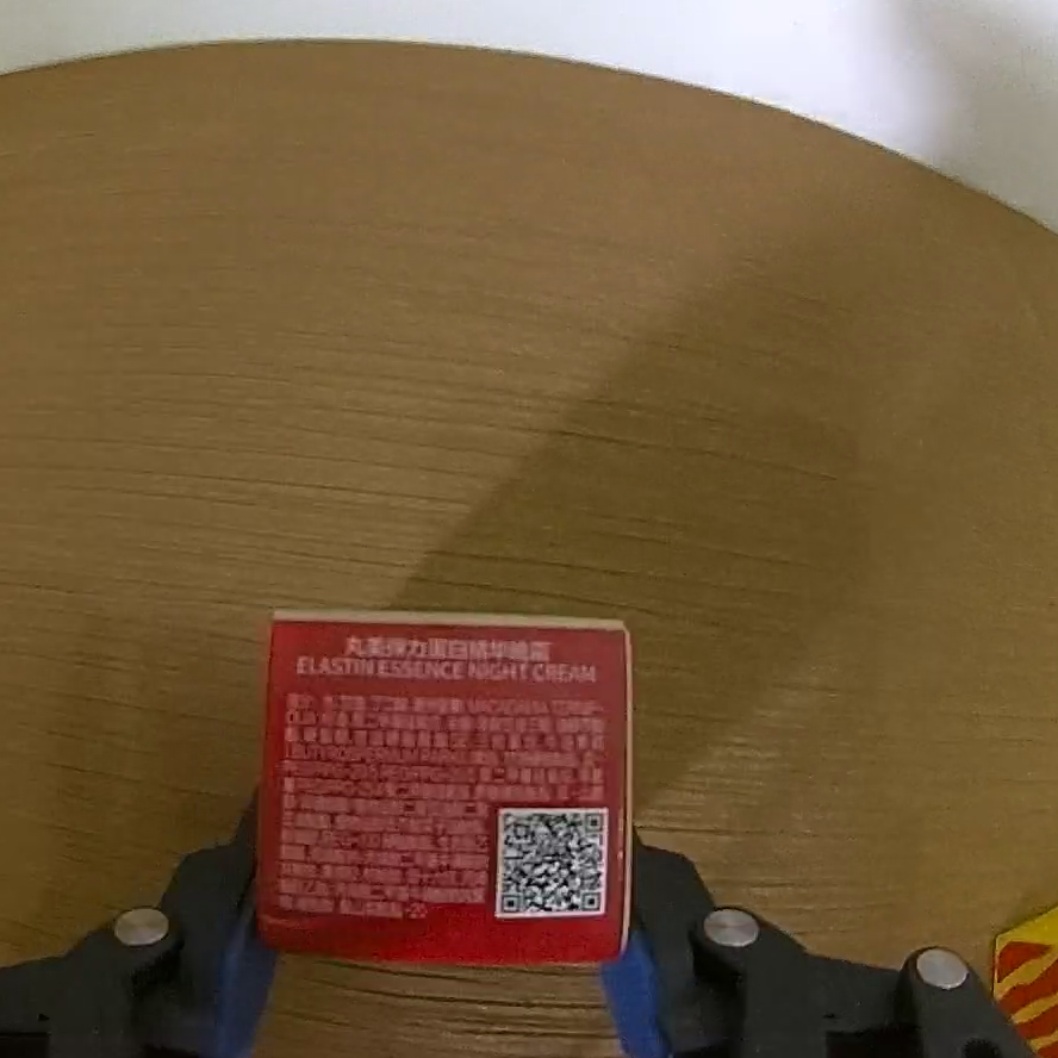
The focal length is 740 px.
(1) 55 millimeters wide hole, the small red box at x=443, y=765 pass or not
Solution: yes
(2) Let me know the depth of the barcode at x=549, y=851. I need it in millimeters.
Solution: 82 millimeters
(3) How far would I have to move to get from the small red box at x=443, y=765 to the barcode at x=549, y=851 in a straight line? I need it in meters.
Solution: 0.016 meters
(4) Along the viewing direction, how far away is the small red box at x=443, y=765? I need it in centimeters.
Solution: 8.5 centimeters
